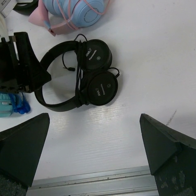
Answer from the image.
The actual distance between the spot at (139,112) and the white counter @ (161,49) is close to thirteen centimetres.
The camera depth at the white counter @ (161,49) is thirty centimetres.
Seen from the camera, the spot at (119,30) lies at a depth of thirty-three centimetres.
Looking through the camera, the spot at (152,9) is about thirty-one centimetres away.
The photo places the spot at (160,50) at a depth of thirty centimetres.
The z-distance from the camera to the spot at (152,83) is thirty centimetres.
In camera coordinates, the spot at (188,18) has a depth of twenty-nine centimetres.
